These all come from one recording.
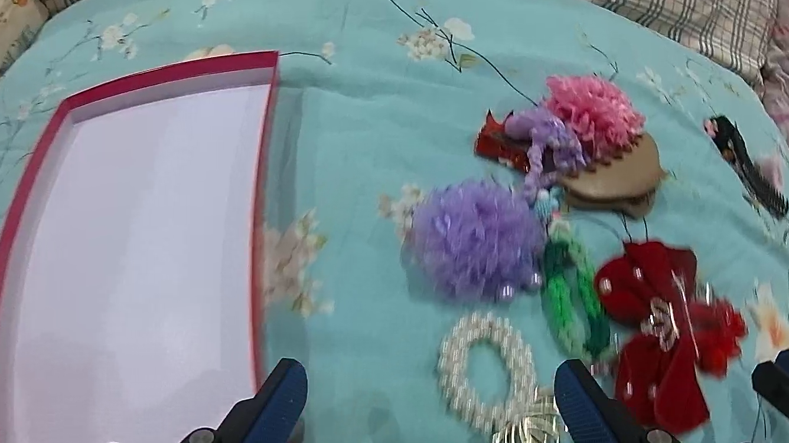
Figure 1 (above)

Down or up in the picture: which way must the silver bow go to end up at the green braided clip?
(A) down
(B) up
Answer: (B) up
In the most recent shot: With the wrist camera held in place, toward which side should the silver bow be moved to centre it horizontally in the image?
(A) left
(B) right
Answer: (A) left
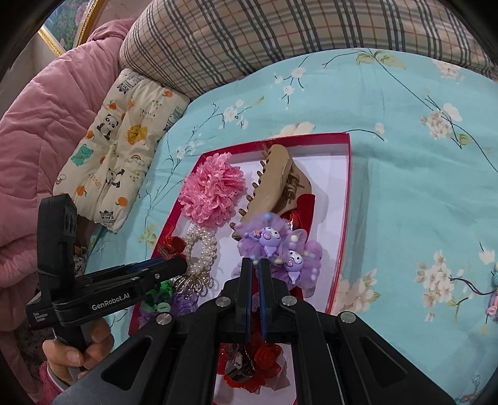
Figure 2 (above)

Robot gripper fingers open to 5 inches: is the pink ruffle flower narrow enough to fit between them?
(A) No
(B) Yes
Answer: (B) Yes
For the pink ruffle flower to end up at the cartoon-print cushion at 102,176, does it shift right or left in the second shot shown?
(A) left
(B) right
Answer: (A) left
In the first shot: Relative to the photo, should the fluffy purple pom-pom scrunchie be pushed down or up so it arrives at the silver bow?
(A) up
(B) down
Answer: (B) down
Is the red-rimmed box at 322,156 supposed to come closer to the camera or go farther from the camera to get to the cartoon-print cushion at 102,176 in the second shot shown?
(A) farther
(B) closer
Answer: (A) farther
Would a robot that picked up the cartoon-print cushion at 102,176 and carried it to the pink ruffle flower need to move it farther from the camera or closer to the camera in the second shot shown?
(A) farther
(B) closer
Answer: (B) closer
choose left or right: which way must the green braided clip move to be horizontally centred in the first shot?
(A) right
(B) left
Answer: (B) left
